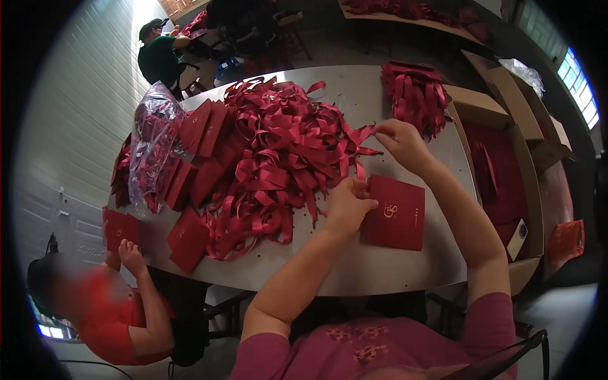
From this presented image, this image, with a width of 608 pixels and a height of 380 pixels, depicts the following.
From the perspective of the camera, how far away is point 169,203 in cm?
45.0

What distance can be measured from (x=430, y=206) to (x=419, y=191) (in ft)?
0.141

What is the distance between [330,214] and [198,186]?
14.15 inches

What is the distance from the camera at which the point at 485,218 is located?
21.4cm

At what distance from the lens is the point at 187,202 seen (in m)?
0.460

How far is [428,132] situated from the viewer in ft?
1.403

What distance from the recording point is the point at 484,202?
385mm

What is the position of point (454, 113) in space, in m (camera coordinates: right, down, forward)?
(0.470, -0.289, 0.464)

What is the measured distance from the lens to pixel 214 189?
1.441 feet

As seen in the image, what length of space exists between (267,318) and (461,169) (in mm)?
552

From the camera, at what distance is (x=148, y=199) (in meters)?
0.495

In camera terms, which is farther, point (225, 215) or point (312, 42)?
point (312, 42)

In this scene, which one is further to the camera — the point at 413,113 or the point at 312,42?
the point at 312,42

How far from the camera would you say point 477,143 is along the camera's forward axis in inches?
17.76

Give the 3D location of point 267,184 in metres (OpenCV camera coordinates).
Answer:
(-0.092, -0.034, 0.398)

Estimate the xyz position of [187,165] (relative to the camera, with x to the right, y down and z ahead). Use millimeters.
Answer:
(-340, -98, 448)

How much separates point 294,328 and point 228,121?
1.661 feet

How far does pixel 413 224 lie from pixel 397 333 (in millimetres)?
220

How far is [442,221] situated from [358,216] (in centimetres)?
23.4

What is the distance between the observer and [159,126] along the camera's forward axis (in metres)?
0.475
